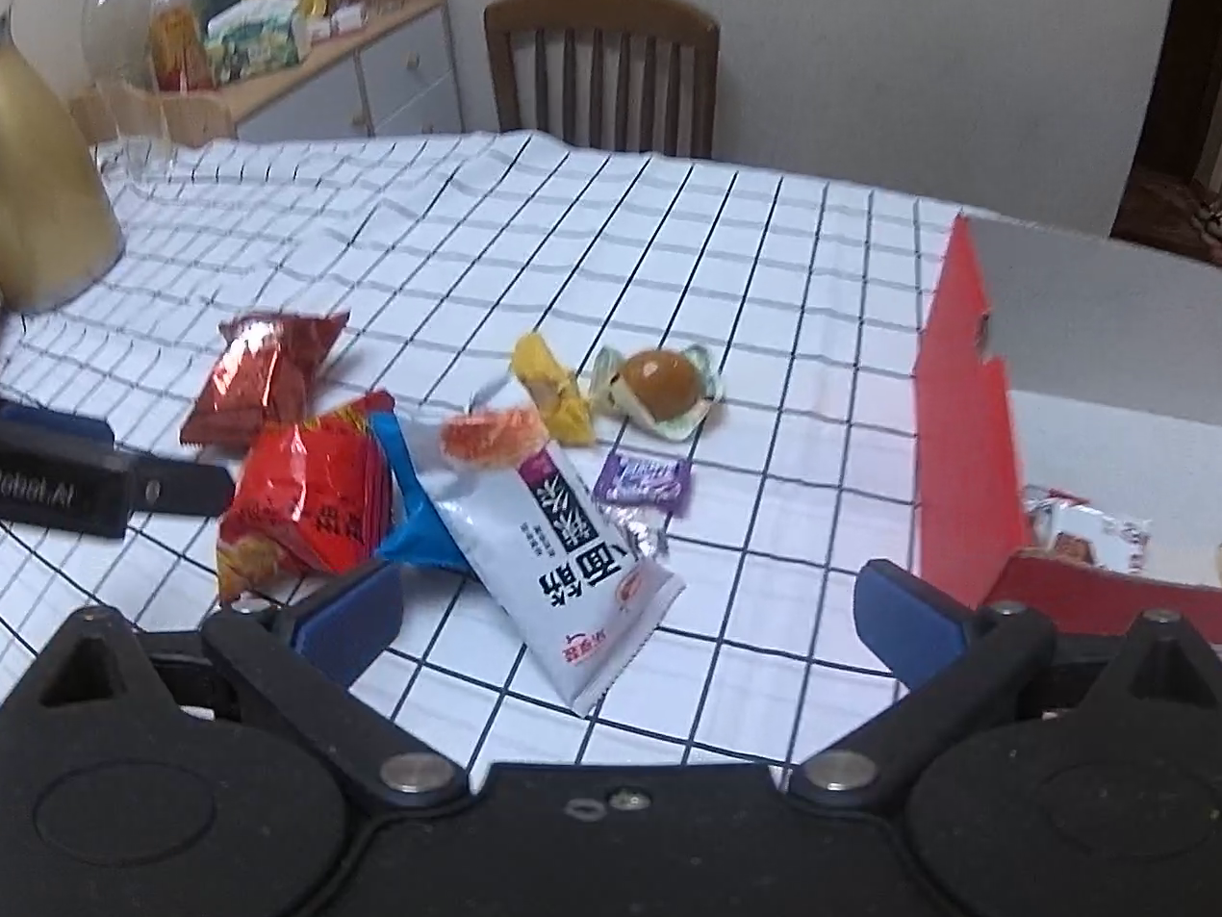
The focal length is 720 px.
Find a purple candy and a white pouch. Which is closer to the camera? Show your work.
Purple candy: pixel (633, 479), depth ≈ 32.8 cm
White pouch: pixel (510, 496), depth ≈ 26.2 cm
Comparison: 26.2 < 32.8
Closer: white pouch
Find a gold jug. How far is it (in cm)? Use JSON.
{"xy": [50, 236], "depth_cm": 45.8}
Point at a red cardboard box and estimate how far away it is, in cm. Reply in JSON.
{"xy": [1210, 405], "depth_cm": 33.3}
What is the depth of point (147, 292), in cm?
48.5
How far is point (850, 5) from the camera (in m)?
0.980
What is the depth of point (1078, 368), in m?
0.348
